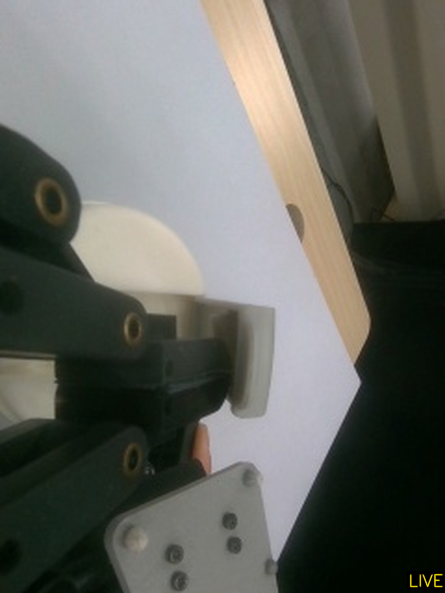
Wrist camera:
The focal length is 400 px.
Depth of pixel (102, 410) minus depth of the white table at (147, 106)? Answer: around -7.5 inches
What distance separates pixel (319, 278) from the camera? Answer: around 19.1 inches
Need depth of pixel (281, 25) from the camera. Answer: around 55.7 inches
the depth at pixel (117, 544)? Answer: around 3.5 inches
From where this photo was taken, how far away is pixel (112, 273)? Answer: around 5.0 inches
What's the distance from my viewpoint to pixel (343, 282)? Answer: around 20.8 inches
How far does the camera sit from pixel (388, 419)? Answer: around 31.9 inches
